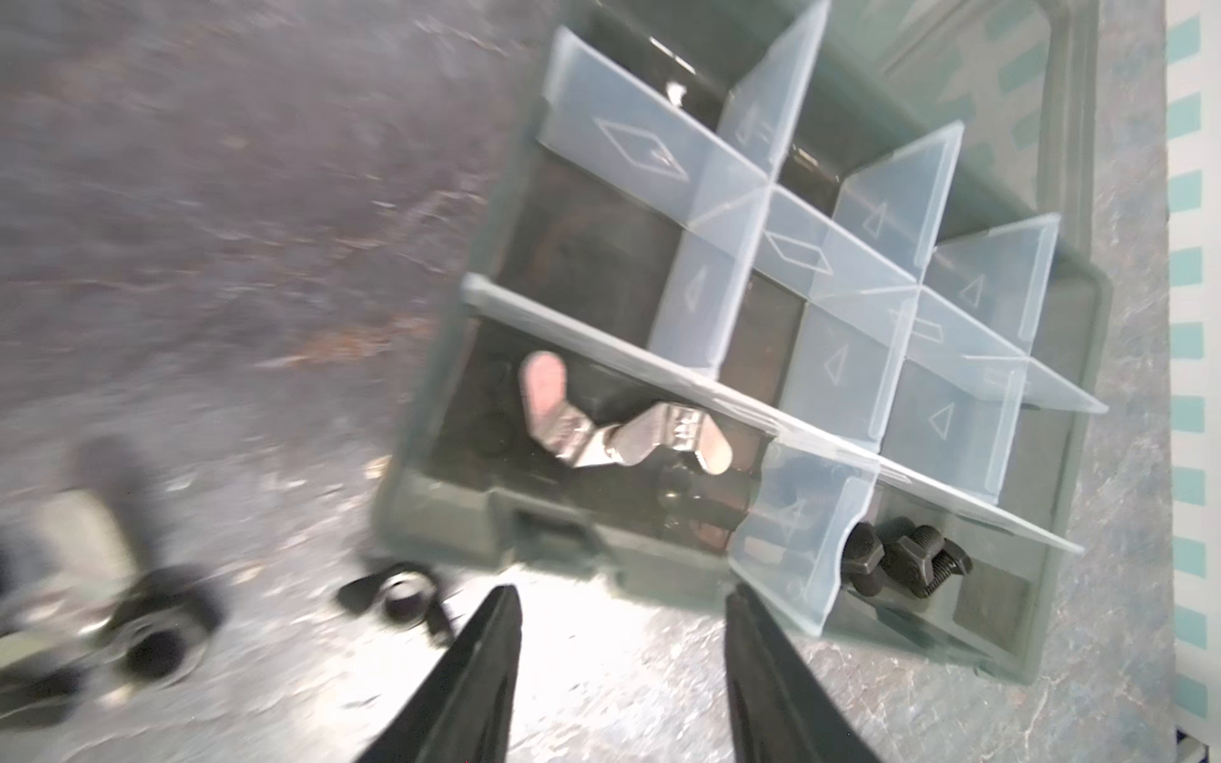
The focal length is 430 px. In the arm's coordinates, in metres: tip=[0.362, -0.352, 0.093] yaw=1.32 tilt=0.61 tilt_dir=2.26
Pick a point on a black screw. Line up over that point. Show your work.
Black screw: at (862, 549)
Going straight down, the gripper lands at: (542, 512)
Gap right in the picture ≈ 0.156 m
Gap up in the picture ≈ -0.032 m
Picture right, in the arm's axes = (cos(yaw), sin(yaw)) = (cos(1.32), sin(1.32)) = (0.248, 0.969)
Picture up, in the arm's axes = (-sin(yaw), cos(yaw)) = (-0.969, 0.248)
Move = gap right × picture right + gap up × picture up = 0.156 × (0.248, 0.969) + (-0.032) × (-0.969, 0.248) = (0.070, 0.143) m
Target = tip + move = (0.362, -0.352) + (0.070, 0.143) = (0.432, -0.209) m
Distance to move = √(0.070² + 0.143²) = 0.159 m
Lined up already (within 0.02 m)? 0.159 ≥ 0.02, so no
